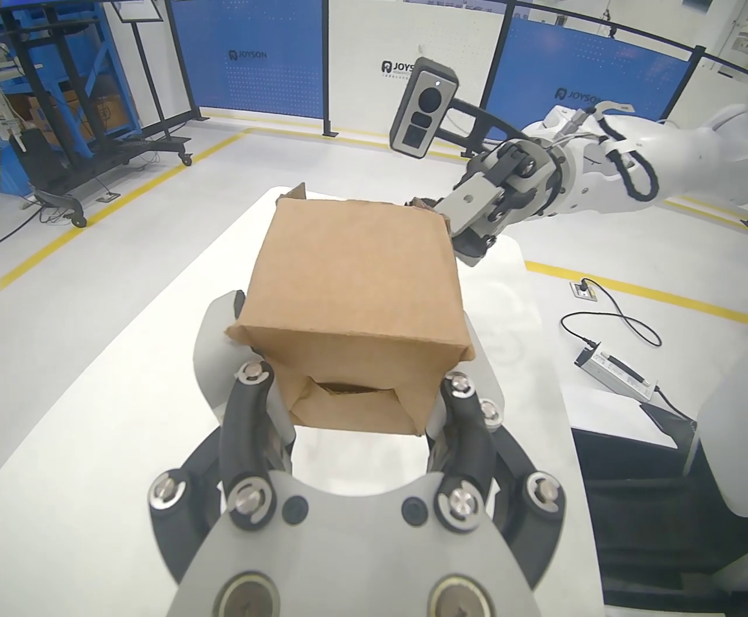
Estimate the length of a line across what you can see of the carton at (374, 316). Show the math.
True span ≈ 7.3 cm
Edges: (243, 307), (466, 323)
Apparent span = √((466 − 243)² + (323 − 307)²) = 224 px
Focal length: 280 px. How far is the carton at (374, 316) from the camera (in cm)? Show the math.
Distance = focal length × true span ÷ apparent span = 280 × 7.3 ÷ 224 = 9.1 cm
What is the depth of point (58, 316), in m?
1.104
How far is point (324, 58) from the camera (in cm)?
239.9
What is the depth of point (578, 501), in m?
0.279
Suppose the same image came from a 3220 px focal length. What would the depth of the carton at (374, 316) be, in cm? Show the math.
Distance = focal length × true span ÷ apparent span = 3220 × 7.3 ÷ 224 = 104.9 cm
